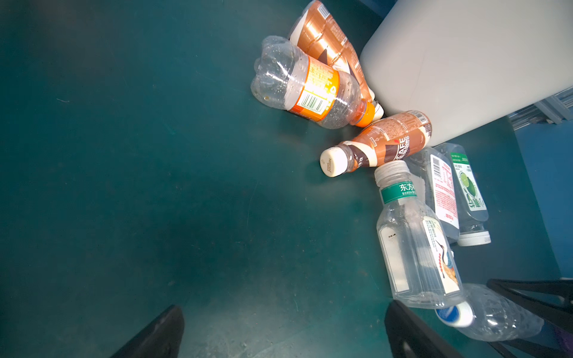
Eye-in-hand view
[request] With a reach of 100 mm from the fingertips, would the gripper be able to touch the white cap near x=333, y=157 without moving the arm? Reply YES or NO.
[reply] NO
[request] Which sideways direction is toward the bottle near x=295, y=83 for the gripper, left or right?
[reply] right
[request] Judging by the photo, are the gripper fingertips left of the orange label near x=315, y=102 or right of it?
[reply] left
[request] I need the image direction: is the bottle up or down from the white cap near x=333, y=157 in this shot?
[reply] up
